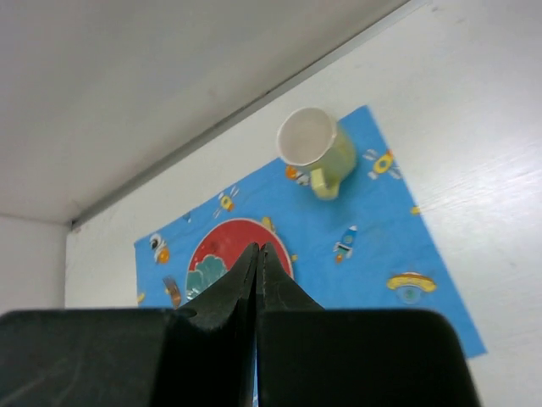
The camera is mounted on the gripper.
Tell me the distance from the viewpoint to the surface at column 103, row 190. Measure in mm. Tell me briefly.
In camera coordinates, the surface at column 103, row 190 has a depth of 820 mm.

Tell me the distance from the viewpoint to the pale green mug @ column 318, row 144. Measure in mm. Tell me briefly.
In camera coordinates, the pale green mug @ column 318, row 144 has a depth of 452 mm.

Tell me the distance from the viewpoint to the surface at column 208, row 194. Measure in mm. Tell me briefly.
In camera coordinates, the surface at column 208, row 194 has a depth of 645 mm.

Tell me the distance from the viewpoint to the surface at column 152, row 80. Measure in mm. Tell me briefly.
In camera coordinates, the surface at column 152, row 80 has a depth of 567 mm.

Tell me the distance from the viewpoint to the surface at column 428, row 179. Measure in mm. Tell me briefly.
In camera coordinates, the surface at column 428, row 179 has a depth of 432 mm.

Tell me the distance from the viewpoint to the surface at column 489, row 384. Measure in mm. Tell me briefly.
In camera coordinates, the surface at column 489, row 384 has a depth of 348 mm.

